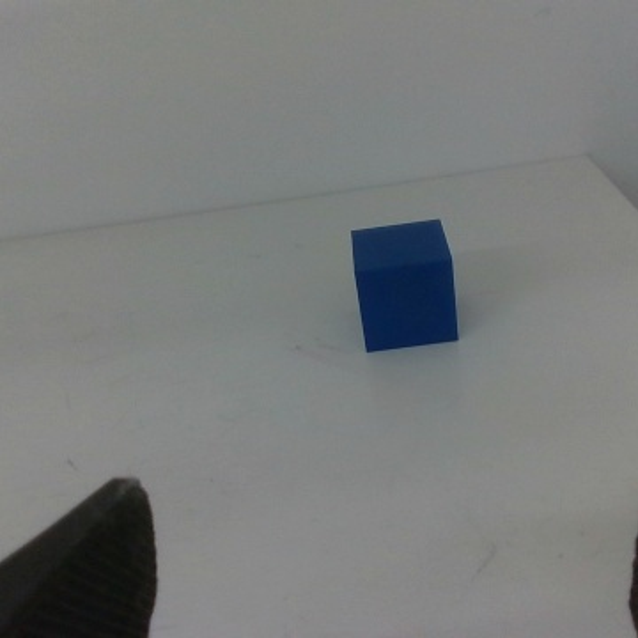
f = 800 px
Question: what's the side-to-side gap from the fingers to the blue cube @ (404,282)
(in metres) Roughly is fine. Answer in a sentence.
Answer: It's 0.02 m to the right.

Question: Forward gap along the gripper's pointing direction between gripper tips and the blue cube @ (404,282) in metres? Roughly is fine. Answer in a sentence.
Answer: The blue cube @ (404,282) is 0.29 m ahead.

